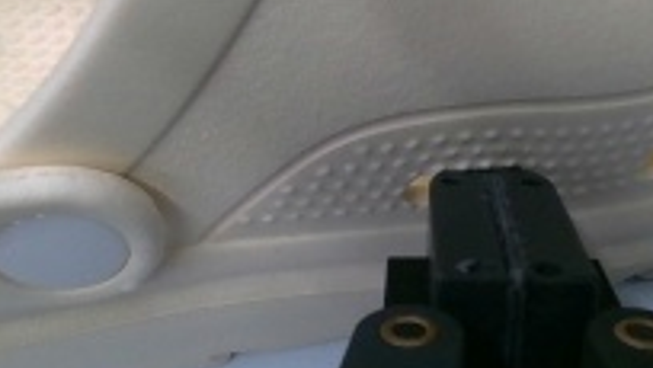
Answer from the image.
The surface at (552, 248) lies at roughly 8 cm from the camera.
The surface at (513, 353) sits 7 cm from the camera.
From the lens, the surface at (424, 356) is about 7 cm away.
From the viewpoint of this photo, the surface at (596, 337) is 7 cm away.
